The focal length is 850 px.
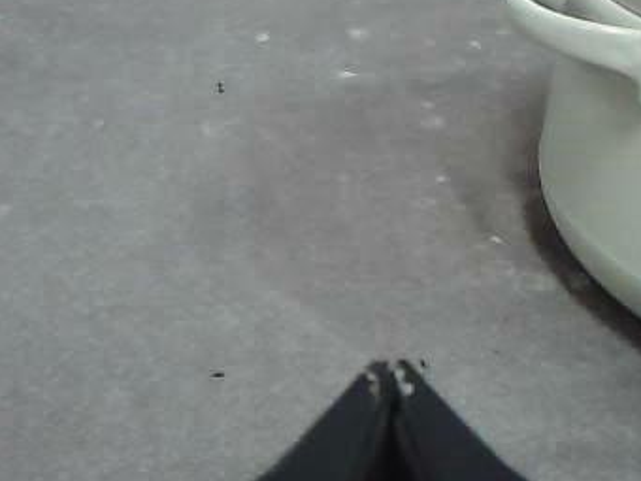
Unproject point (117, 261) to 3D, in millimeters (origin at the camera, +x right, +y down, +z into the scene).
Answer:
(-83, 8, 361)

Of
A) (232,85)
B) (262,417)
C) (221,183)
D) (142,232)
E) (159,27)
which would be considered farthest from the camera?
(159,27)

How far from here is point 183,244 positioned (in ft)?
1.217

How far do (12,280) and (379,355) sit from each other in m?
0.150

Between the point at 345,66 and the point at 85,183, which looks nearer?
the point at 85,183

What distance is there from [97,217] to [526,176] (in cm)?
20.3

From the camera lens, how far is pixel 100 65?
1.739ft

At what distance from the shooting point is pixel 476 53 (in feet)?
1.790

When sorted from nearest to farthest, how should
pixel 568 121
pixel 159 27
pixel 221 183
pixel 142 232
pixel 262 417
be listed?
pixel 262 417
pixel 568 121
pixel 142 232
pixel 221 183
pixel 159 27

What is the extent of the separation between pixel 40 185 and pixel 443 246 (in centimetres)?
19.0

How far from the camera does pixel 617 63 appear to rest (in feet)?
0.841

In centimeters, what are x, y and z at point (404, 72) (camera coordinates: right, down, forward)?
(5.1, -10.3, 52.1)

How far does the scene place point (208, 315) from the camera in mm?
331

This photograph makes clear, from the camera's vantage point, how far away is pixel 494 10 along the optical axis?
611 millimetres

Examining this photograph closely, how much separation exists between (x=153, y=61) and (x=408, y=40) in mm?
165

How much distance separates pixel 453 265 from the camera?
355 millimetres

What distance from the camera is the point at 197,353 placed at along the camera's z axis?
1.029ft

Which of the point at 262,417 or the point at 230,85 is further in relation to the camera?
the point at 230,85

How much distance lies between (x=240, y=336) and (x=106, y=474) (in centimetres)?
7.1

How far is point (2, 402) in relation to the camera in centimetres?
29.6

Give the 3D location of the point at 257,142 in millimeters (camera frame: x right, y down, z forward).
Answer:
(-33, -51, 446)

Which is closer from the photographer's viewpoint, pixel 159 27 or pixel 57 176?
pixel 57 176

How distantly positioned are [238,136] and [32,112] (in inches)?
4.54
